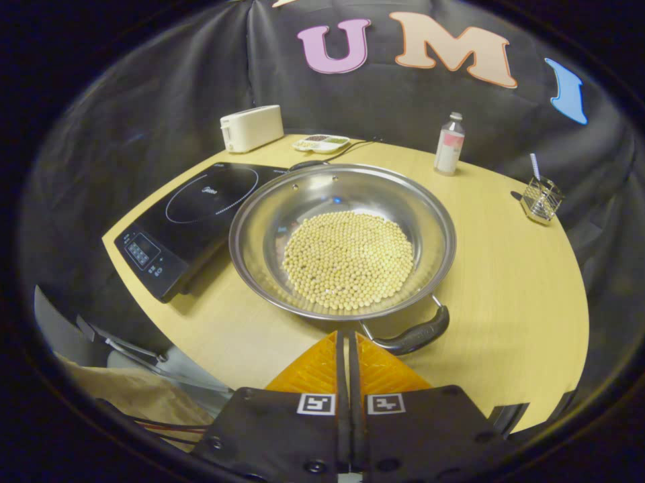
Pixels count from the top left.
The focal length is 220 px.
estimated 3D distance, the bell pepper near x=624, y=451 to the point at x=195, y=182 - bell pepper not found
bottle position in the image - x=448, y=144
black induction cooktop visible - true
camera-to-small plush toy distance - not in view
the white toaster z distance from camera - 579 mm
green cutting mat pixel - no green cutting mat in view
